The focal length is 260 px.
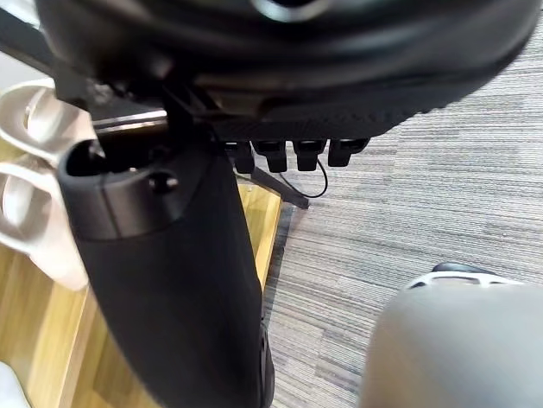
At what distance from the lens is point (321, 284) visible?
0.61 m

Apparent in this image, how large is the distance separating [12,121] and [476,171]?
72.5 cm

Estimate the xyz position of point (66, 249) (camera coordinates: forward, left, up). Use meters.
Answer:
(0.251, 0.196, -0.043)

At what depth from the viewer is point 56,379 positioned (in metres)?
0.27

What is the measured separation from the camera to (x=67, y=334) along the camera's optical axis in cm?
27.6

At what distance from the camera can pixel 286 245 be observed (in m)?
0.68

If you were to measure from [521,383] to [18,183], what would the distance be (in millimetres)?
433

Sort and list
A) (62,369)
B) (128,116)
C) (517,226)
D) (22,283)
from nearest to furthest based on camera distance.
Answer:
(128,116) → (62,369) → (22,283) → (517,226)

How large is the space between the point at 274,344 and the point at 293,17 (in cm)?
70.7

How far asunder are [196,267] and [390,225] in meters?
0.58

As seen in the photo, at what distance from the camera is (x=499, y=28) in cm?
3.8

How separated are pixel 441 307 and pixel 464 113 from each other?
0.59 metres

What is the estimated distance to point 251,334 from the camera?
6.3 centimetres

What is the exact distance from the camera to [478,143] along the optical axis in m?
0.51

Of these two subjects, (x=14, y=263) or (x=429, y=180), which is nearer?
(x=14, y=263)

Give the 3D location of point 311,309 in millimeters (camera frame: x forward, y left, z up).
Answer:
(609, -94, -251)

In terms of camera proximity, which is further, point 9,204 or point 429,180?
point 429,180

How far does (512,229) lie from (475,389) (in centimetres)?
52.8

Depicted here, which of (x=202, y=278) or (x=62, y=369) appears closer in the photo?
(x=202, y=278)

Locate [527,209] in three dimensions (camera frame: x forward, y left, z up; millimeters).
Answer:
(454, -465, -10)

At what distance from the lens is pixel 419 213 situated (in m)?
0.54

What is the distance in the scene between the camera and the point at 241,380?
63 mm

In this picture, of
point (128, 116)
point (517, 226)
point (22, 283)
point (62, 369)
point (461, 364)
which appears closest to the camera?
point (128, 116)
